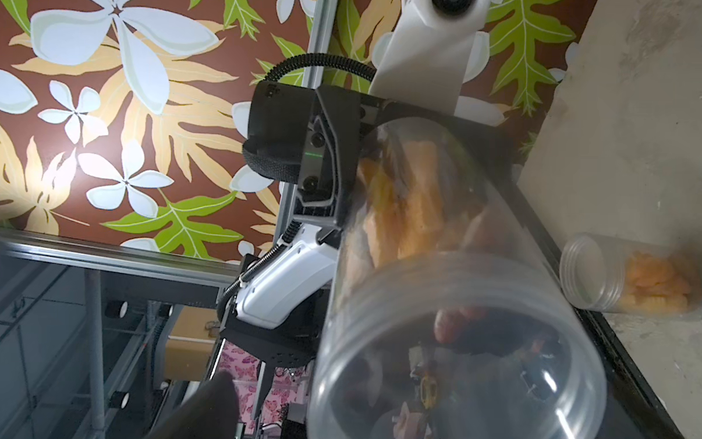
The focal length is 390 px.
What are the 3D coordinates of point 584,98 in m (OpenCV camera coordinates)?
(0.354, -0.170, 0.532)

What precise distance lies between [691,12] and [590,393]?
0.502 metres

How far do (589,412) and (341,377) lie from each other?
0.170 ft

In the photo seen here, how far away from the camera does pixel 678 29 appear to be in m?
0.380

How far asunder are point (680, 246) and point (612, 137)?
0.168m

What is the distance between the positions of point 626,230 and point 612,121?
0.468ft

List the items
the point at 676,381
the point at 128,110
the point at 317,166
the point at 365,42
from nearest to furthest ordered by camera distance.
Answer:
1. the point at 317,166
2. the point at 676,381
3. the point at 365,42
4. the point at 128,110

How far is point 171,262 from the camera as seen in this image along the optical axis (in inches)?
32.64

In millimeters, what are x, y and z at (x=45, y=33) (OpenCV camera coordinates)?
(-444, -260, 625)

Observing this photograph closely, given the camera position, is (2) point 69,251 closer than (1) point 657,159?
No

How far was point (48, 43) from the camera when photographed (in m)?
0.633

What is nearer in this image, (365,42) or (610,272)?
(610,272)

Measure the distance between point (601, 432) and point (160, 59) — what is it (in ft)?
2.337

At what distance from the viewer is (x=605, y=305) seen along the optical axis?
32.2cm

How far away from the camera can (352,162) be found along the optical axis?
0.475 ft

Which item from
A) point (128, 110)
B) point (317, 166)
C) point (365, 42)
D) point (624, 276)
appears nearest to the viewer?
point (317, 166)

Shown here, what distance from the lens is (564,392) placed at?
0.268 feet

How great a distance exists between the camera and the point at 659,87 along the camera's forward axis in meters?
0.399

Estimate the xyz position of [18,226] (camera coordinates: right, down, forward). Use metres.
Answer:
(-0.583, 0.002, 0.806)

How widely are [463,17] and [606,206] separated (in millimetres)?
411

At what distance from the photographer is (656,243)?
1.277 ft

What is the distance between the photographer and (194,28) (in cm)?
61.4

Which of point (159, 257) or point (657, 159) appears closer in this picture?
point (657, 159)
